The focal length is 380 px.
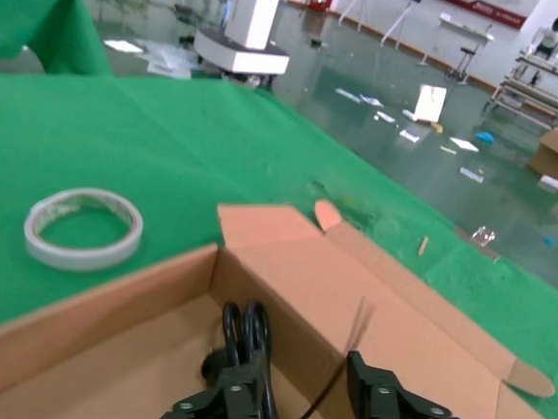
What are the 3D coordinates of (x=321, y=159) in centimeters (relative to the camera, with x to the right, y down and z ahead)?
(7.0, -8.2, 62.7)

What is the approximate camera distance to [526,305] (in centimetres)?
46.6

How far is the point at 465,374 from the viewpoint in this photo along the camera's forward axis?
1.060 ft

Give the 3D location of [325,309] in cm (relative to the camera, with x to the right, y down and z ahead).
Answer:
(3.6, 7.8, 29.3)

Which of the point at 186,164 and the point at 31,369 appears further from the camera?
the point at 186,164

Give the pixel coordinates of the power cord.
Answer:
[247,338]

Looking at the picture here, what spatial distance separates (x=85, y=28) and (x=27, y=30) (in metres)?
0.146

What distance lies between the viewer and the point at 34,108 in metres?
0.476

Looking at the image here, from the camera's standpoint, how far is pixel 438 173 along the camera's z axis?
9.686 feet

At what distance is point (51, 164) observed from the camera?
402mm

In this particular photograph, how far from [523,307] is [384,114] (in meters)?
3.508

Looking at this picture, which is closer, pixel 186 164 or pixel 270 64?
pixel 186 164

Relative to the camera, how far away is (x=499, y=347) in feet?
1.264

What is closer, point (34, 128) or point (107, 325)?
point (107, 325)

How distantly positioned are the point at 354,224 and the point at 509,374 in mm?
232

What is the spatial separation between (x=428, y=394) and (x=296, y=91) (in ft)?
11.101

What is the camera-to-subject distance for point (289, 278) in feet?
1.009

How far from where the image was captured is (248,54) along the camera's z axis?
9.447 ft
